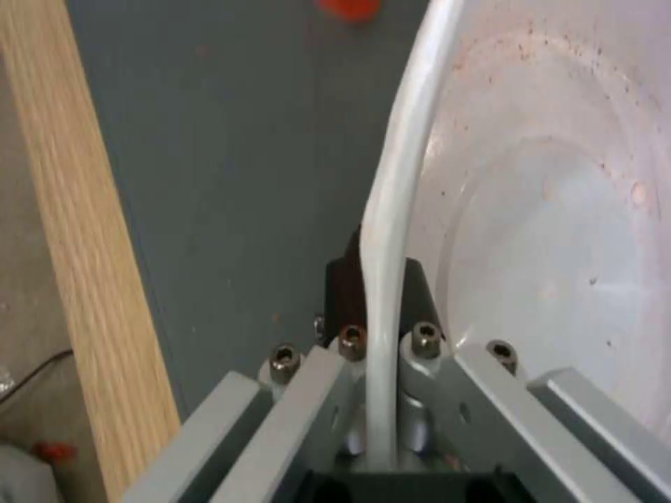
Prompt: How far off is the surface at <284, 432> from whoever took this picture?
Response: It's 0.07 metres away.

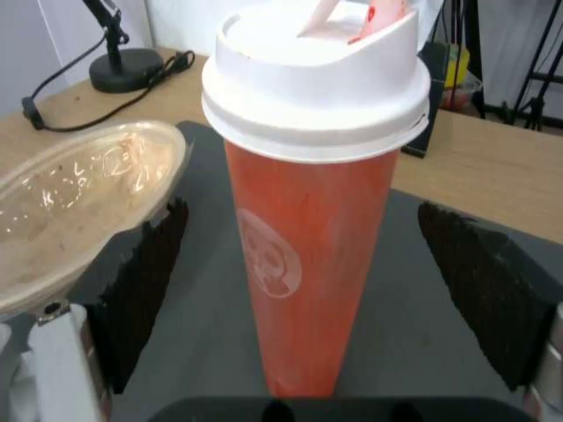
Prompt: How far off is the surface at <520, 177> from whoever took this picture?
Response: It's 0.40 metres away.

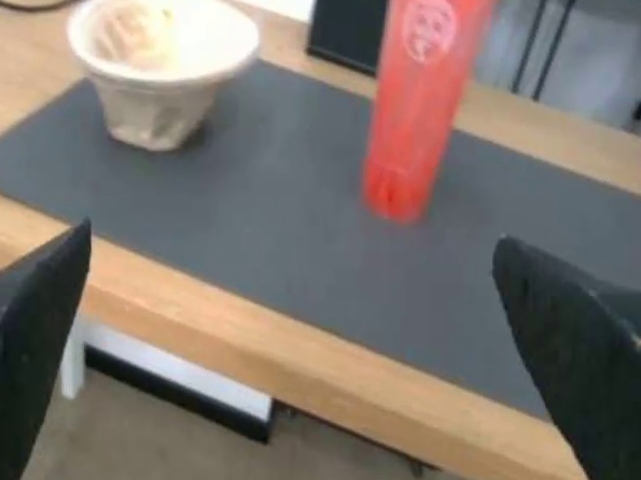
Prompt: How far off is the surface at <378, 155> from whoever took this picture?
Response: It's 0.46 metres away.

